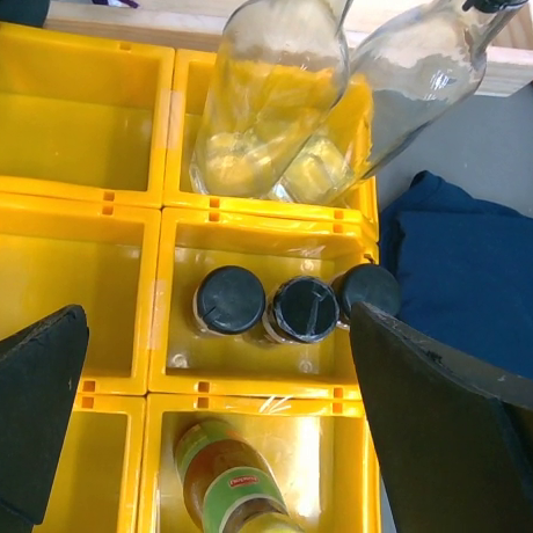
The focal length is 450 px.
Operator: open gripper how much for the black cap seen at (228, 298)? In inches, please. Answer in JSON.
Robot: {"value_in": 1.6}
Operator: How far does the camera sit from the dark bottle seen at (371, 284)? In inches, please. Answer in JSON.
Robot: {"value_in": 11.0}
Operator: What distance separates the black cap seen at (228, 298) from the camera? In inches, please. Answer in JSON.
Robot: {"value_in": 10.5}
